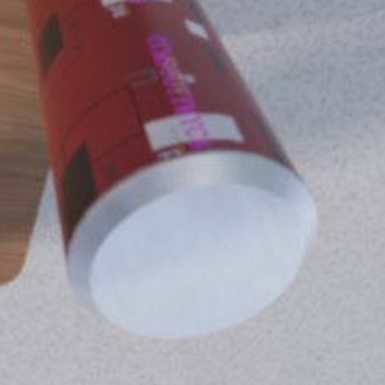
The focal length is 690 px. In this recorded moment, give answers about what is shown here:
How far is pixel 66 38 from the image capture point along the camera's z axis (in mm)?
173

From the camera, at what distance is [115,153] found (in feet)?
0.438

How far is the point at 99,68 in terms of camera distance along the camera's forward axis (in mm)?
155

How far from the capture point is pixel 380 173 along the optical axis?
337 millimetres

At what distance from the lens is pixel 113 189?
128 millimetres

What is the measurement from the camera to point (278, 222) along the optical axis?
0.456 ft
